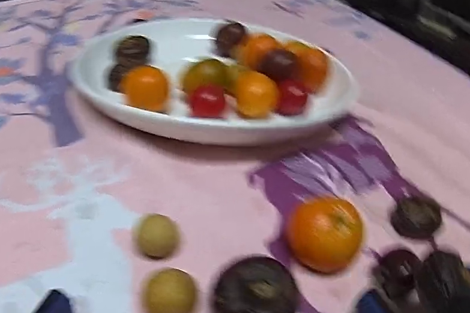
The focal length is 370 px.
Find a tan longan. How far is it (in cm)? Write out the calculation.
Location: (169, 295)
Edge pixels: (142, 286), (195, 305)
Size in the image = √((195 - 142)² + (305 - 286)²) = 56 px
Actual size ≈ 2.5 cm
Depth = focal length · actual size / size in the image = 370 · 2.5 / 56 = 16.5 cm
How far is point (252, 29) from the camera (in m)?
0.406
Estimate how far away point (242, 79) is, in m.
0.277
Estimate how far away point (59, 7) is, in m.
0.497
